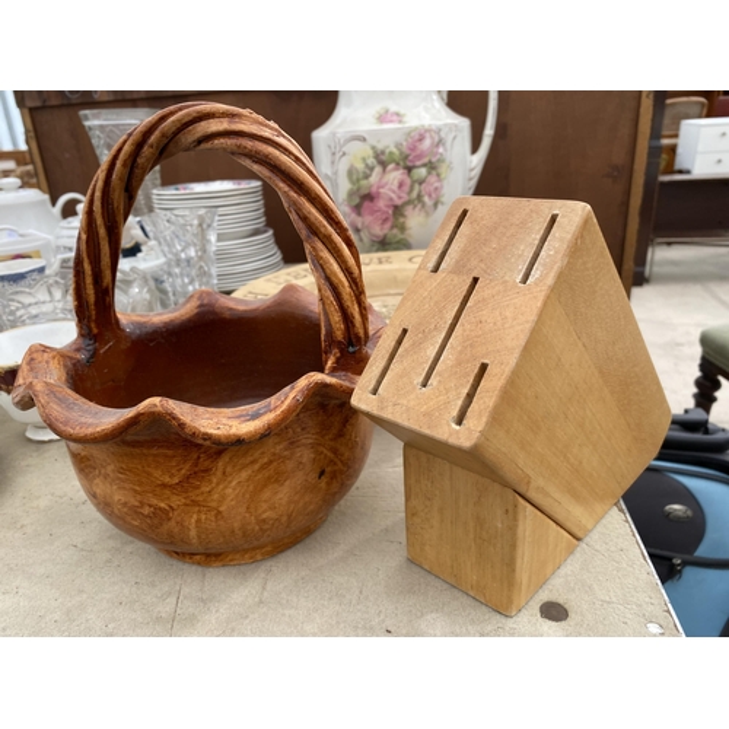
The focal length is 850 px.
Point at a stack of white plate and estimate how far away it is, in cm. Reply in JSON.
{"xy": [231, 226], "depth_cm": 98.1}
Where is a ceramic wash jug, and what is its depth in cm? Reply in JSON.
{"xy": [398, 164], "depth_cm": 84.3}
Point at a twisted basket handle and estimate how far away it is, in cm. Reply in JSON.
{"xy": [251, 155], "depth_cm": 49.6}
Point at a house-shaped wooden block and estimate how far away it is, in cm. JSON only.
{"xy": [512, 392], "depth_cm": 44.6}
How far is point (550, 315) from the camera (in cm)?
45.5
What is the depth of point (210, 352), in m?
0.64
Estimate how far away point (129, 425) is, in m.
0.45
